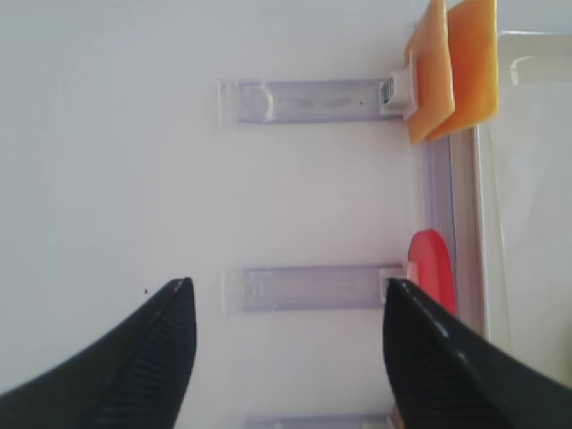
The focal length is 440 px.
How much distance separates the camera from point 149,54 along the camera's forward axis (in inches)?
14.56

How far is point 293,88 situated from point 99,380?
0.32 m

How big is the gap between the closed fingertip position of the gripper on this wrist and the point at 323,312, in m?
0.24

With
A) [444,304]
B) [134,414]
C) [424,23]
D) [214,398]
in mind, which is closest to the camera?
[134,414]

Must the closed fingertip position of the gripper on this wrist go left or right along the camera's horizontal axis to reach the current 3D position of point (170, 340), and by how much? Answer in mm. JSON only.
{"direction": "left", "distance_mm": 27}

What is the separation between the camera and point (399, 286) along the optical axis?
4.30 inches

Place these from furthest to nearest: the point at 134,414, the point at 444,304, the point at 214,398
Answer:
the point at 214,398 → the point at 444,304 → the point at 134,414

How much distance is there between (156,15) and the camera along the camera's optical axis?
1.224 ft

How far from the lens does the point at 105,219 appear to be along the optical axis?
356mm

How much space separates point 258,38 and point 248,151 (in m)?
0.10

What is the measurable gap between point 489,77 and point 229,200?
208 mm

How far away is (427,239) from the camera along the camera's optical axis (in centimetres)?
29.5

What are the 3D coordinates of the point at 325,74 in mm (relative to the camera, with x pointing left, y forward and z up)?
(-32, 369, 102)

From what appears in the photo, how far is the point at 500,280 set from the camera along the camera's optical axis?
35.5 centimetres

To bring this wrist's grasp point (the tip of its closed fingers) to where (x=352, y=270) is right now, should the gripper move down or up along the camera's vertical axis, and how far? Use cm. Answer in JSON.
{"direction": "down", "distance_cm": 3.3}

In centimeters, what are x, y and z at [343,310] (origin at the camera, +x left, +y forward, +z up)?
(-4.5, 35.2, -9.2)

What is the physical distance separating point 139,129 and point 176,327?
11.51 inches

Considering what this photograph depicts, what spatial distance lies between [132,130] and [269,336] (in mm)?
201

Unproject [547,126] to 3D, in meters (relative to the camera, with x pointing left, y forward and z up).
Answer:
(-0.215, 0.365, 0.057)

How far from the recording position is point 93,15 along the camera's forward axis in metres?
0.37

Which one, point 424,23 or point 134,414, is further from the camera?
point 424,23

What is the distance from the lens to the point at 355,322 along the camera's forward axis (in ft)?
1.15

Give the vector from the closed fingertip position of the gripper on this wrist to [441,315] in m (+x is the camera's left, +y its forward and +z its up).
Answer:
(-0.032, -0.026, 0.002)

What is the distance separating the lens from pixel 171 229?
1.168ft

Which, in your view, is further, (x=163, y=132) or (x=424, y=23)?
(x=163, y=132)

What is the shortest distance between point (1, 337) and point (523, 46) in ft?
1.59

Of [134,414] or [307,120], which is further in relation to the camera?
[307,120]
